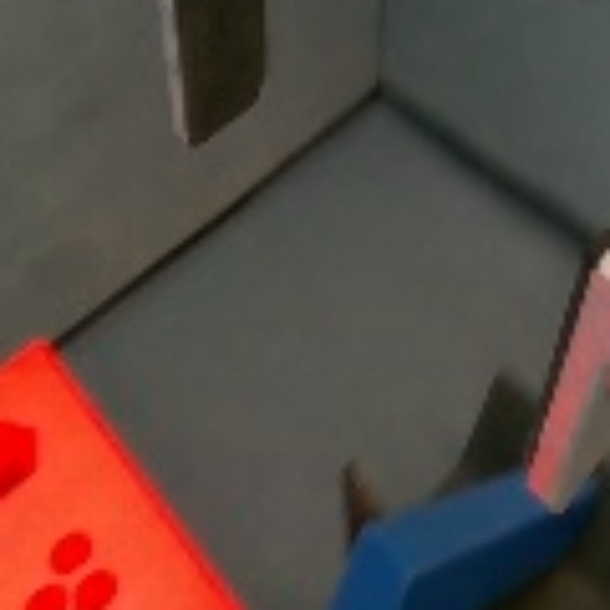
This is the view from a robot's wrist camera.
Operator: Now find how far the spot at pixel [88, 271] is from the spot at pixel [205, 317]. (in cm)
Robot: 7.1
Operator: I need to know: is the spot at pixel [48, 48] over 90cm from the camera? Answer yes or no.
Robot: no
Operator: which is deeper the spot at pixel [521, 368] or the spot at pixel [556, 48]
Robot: spot at pixel [556, 48]
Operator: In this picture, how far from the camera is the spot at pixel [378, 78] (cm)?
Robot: 57.5
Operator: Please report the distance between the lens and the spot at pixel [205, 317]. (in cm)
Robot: 47.3
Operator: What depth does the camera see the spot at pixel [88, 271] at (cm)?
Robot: 47.3
